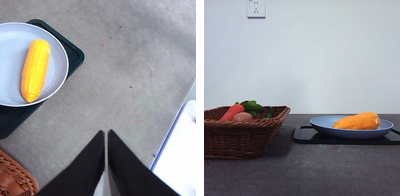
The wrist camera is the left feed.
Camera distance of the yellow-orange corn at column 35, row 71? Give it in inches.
approximately 18.5 in
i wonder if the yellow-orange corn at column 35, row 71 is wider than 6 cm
nope
